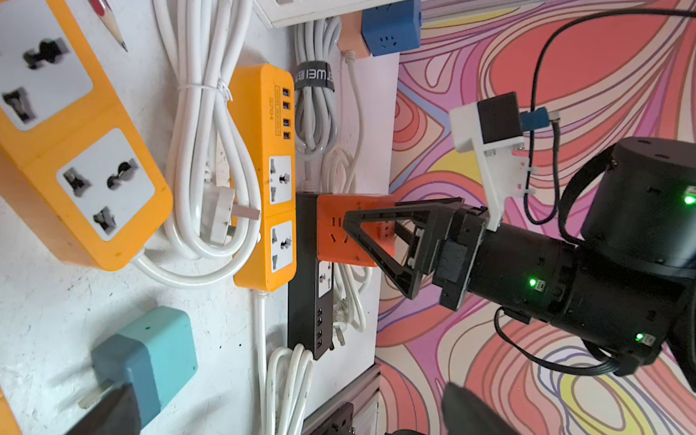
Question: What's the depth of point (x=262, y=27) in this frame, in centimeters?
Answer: Approximately 28.4 cm

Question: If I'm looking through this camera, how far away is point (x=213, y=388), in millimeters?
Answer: Approximately 250 mm

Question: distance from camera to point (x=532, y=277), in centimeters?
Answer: Approximately 27.6 cm

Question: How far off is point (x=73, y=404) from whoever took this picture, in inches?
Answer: Approximately 6.0 in

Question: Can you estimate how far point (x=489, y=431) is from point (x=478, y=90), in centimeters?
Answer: Approximately 78.3 cm

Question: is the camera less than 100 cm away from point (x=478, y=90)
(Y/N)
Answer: Y

